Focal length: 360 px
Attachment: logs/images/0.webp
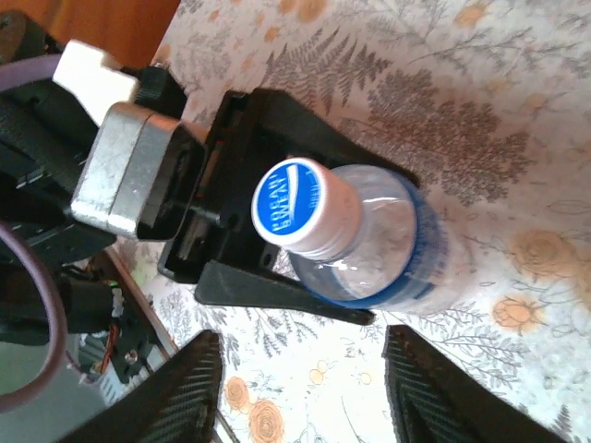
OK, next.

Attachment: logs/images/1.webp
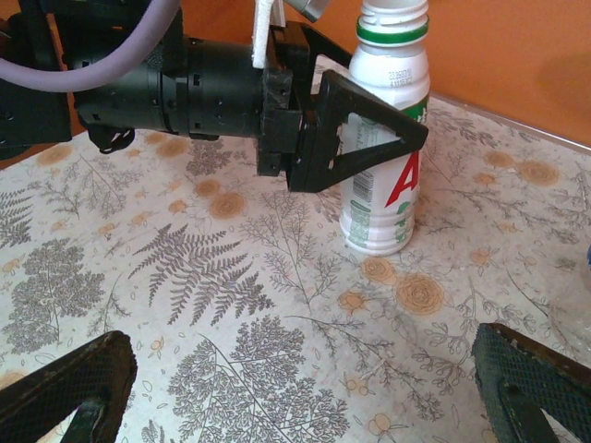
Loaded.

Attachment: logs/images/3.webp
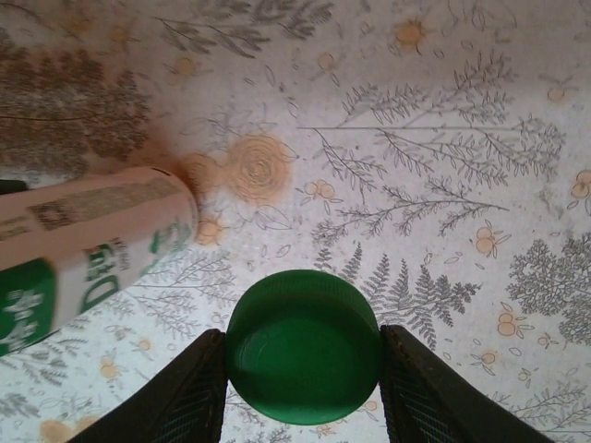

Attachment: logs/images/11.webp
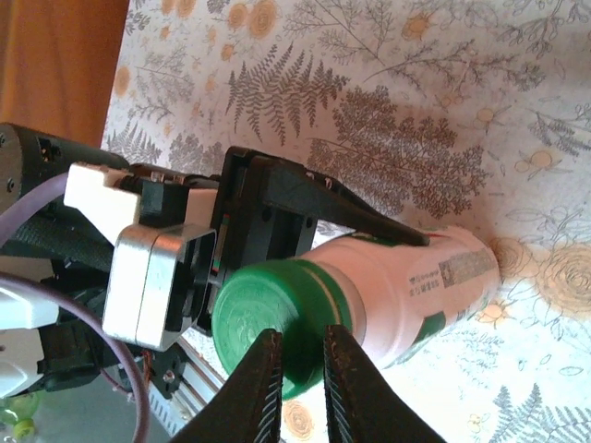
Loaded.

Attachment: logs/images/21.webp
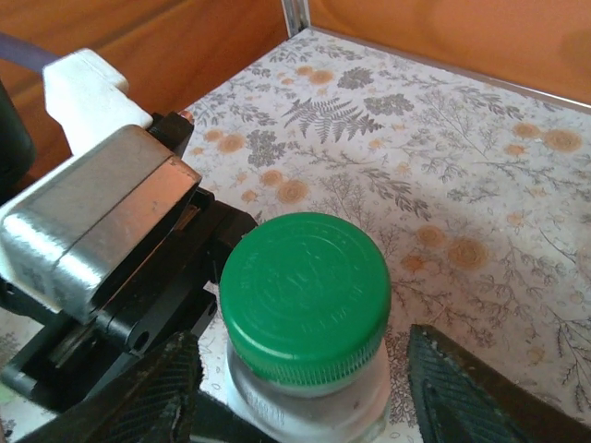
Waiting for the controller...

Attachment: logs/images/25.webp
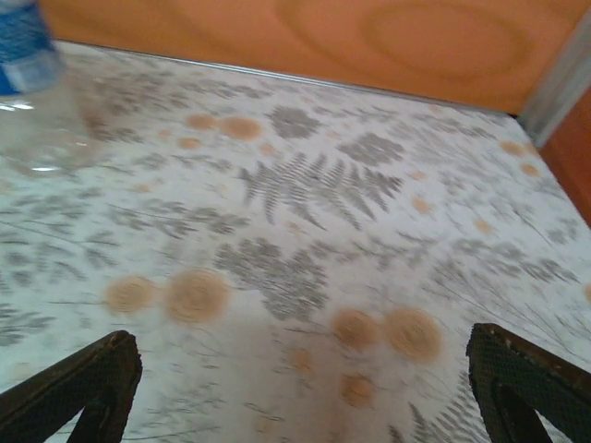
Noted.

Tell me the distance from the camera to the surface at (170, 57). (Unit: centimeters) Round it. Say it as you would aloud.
Forty-nine centimetres

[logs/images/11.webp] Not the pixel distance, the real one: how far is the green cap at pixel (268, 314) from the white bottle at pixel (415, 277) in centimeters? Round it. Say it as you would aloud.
Seven centimetres

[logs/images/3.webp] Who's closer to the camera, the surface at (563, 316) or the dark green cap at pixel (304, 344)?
The dark green cap at pixel (304, 344)

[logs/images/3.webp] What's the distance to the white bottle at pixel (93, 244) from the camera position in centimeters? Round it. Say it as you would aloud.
Fourteen centimetres

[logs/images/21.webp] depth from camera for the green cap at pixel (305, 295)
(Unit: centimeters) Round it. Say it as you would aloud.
Eight centimetres

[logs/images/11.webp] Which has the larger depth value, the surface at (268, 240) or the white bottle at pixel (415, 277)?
The surface at (268, 240)

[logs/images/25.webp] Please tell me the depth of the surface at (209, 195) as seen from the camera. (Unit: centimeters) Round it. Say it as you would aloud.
Thirty centimetres

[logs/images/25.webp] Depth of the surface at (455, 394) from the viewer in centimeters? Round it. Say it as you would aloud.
Twenty-two centimetres

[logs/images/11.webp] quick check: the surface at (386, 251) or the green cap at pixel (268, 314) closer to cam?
The green cap at pixel (268, 314)

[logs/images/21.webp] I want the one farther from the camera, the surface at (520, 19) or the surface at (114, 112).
The surface at (520, 19)

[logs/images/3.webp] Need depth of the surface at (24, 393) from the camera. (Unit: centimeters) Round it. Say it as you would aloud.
Thirty centimetres

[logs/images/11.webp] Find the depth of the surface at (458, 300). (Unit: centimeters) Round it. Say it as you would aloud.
Seventeen centimetres

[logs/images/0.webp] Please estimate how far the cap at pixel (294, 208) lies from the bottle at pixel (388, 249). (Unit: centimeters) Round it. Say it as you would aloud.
Four centimetres

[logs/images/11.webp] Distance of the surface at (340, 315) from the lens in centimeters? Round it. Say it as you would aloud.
Ten centimetres

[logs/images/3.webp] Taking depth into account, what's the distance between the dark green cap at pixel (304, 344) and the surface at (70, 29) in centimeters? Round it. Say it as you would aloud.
Twenty-six centimetres

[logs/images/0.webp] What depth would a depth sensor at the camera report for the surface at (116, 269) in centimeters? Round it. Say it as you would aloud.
Forty-eight centimetres

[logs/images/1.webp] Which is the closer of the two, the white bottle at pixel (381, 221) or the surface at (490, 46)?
The white bottle at pixel (381, 221)

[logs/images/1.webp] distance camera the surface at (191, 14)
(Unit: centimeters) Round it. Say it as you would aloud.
Sixty-two centimetres

